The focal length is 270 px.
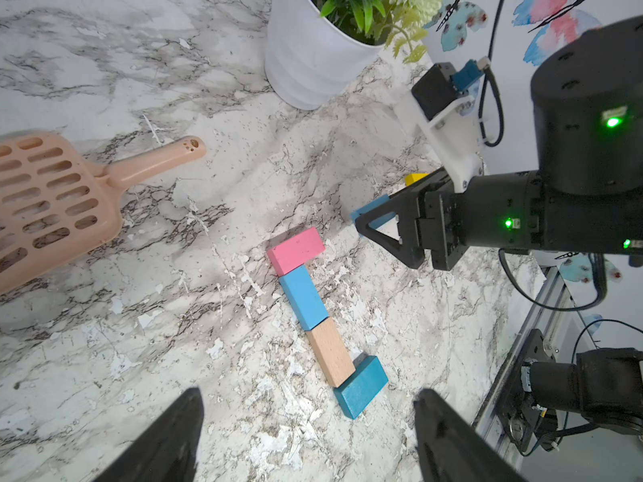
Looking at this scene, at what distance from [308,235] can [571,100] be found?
220mm

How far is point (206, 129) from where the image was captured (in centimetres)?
28.5

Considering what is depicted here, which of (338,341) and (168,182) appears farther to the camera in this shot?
(338,341)

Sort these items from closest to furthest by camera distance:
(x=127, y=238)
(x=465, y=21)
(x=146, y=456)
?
1. (x=146, y=456)
2. (x=127, y=238)
3. (x=465, y=21)

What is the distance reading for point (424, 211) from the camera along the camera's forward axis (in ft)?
0.72

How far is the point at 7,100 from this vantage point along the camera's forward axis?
0.20 metres

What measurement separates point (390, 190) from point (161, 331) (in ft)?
1.11

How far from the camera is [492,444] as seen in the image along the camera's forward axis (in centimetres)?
38.1

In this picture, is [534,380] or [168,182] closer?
[168,182]

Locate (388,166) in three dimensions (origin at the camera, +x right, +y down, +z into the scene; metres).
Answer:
(0.102, -0.107, 0.428)

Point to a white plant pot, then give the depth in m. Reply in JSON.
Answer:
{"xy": [314, 62], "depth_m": 0.287}

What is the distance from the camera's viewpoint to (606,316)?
0.63 metres

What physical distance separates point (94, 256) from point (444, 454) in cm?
25.5

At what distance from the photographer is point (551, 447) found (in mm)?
449

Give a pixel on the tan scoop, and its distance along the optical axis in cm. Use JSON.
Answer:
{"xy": [21, 208], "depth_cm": 17.4}

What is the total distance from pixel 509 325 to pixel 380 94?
0.43m

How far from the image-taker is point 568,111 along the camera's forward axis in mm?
124

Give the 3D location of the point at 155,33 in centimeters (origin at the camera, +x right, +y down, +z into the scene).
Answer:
(-17.8, -20.7, 28.2)

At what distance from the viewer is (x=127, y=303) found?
0.685 ft
